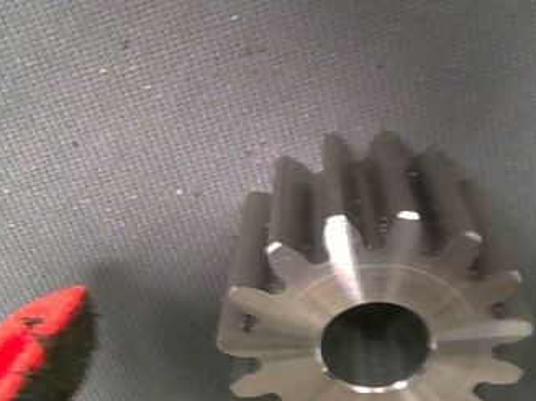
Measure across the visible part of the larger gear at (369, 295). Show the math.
Real size ≈ 4.0 cm
Edge pixels: (235, 266), (531, 330)
Apparent size = sqrt((531 - 235)^2 + (330 - 266)^2) = 303 px
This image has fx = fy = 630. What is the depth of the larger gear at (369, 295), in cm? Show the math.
Depth = focal length * real size / apparent size = 630 * 4.0 / 303 = 8.3 cm
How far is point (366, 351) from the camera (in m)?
0.092
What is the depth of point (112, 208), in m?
0.100
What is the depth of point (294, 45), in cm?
9.0
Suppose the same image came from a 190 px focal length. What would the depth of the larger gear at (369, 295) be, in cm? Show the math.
Depth = focal length * real size / apparent size = 190 * 4.0 / 303 = 2.5 cm
